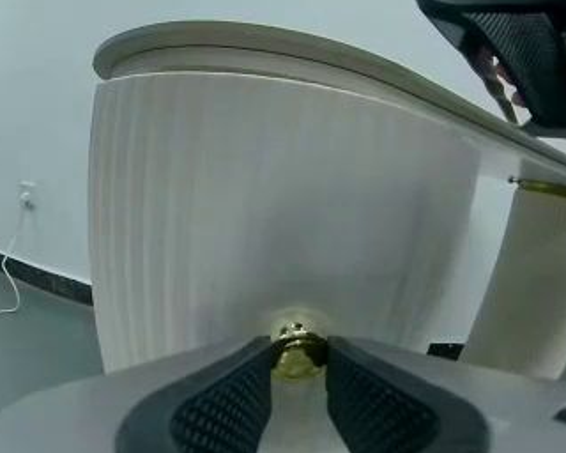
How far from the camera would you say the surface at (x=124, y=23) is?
72.6 centimetres or so.

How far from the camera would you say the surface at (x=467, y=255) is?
81.7 centimetres or so.

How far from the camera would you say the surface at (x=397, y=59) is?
70.5 centimetres or so.

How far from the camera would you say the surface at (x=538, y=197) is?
44.2 centimetres or so.

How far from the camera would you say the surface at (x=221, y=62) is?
17.1 centimetres or so.

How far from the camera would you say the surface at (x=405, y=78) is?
17.4 centimetres or so.

